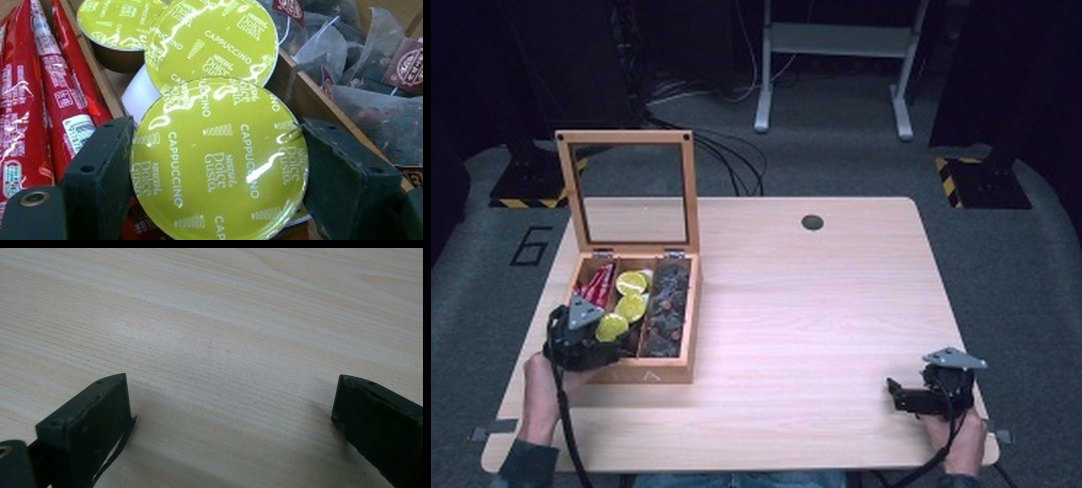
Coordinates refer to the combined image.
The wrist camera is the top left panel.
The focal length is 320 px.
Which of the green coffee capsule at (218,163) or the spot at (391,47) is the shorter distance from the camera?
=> the green coffee capsule at (218,163)
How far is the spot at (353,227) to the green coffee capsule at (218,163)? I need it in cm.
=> 3.4 cm
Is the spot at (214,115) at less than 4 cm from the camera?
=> no
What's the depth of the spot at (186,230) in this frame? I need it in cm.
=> 7.7 cm
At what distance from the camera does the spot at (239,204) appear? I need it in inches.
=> 3.1 in
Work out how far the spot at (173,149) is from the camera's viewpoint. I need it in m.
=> 0.084 m
